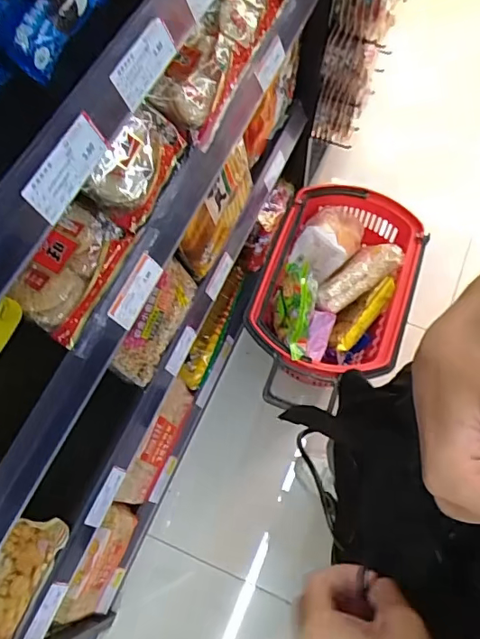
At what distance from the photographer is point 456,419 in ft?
0.80

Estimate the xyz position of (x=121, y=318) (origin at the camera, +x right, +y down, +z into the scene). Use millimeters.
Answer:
(-147, -2, 644)

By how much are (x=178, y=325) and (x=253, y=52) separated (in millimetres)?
461

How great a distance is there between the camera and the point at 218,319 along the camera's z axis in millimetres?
1275

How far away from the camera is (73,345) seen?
61.7cm

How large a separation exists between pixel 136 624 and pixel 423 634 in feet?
3.91

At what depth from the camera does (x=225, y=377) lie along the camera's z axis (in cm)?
138.2

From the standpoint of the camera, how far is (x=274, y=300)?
1.16 metres

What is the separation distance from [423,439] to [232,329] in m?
1.11

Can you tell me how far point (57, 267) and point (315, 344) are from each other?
636mm

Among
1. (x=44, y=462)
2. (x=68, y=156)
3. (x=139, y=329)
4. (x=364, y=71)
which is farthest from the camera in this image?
(x=364, y=71)

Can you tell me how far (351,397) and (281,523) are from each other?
0.97 metres

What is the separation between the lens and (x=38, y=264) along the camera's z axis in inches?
23.96

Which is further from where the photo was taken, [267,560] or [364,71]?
[267,560]

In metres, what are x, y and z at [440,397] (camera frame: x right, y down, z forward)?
(0.103, 0.040, 0.260)

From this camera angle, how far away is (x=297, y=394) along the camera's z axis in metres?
1.38

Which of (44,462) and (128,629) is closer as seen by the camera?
(44,462)

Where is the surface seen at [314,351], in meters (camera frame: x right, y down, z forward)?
(0.163, 0.070, 1.118)

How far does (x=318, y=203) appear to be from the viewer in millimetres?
1231

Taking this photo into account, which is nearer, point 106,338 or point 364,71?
point 106,338

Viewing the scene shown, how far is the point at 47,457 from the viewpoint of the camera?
0.61 m

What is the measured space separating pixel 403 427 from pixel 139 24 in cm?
42.6

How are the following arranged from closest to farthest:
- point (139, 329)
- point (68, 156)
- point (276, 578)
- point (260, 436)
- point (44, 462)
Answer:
1. point (68, 156)
2. point (44, 462)
3. point (139, 329)
4. point (276, 578)
5. point (260, 436)
